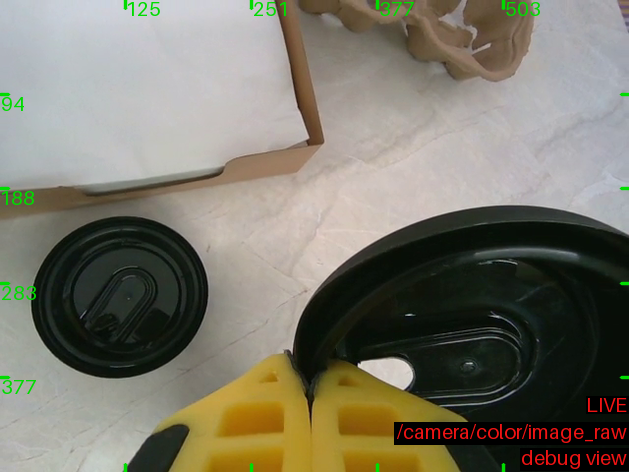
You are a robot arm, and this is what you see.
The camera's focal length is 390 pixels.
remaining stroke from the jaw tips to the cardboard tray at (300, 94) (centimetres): 20
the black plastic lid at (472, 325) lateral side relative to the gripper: right
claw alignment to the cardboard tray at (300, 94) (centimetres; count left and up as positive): [1, 5]
